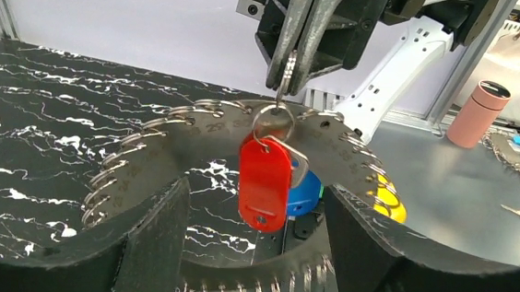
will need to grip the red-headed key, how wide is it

0.9 inches

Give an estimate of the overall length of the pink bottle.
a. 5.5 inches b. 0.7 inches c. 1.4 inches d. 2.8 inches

a

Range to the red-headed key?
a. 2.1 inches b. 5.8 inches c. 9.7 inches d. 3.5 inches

b

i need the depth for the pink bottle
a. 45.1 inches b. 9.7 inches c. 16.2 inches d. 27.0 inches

d

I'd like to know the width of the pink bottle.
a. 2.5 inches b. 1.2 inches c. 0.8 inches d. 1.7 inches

a

